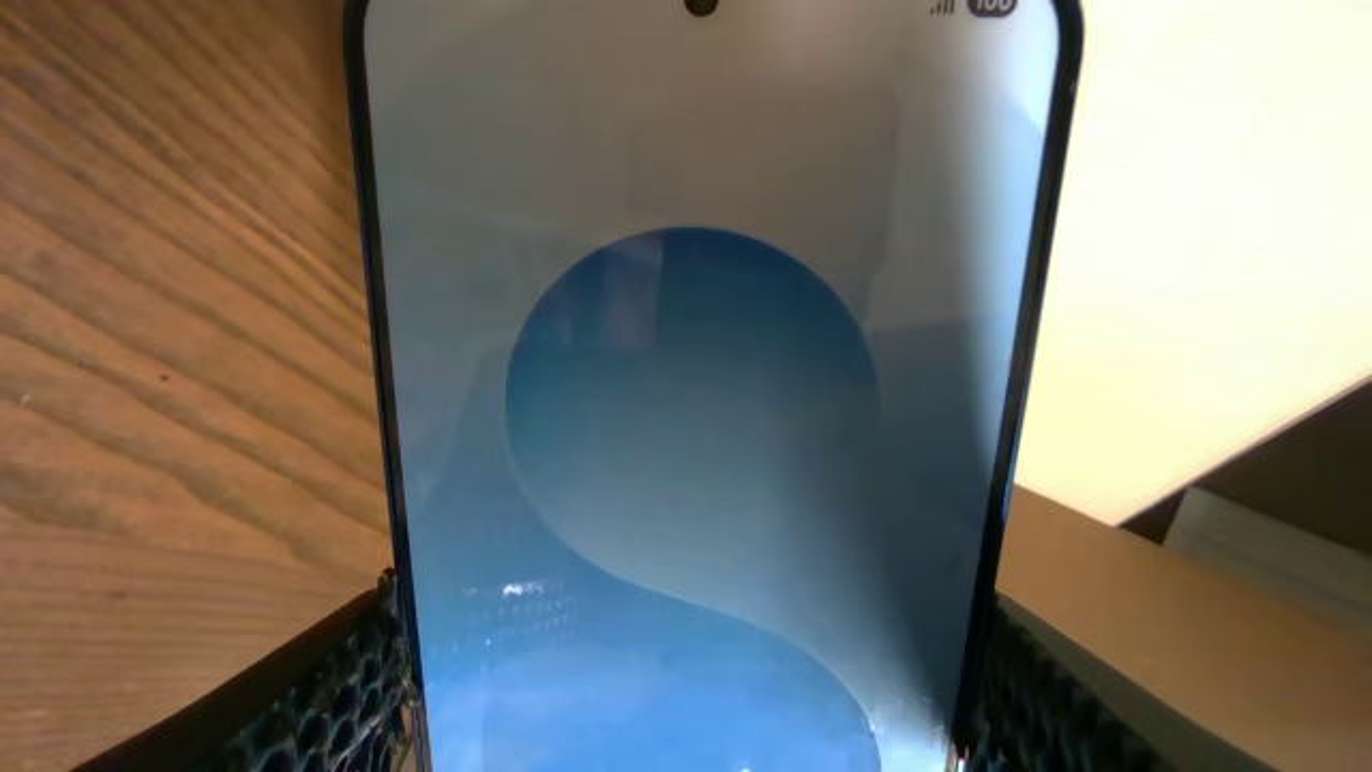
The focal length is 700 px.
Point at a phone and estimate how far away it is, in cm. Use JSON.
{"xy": [708, 196], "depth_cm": 7.3}
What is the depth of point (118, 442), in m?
0.18
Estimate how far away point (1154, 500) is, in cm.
72.7
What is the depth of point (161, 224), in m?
0.17
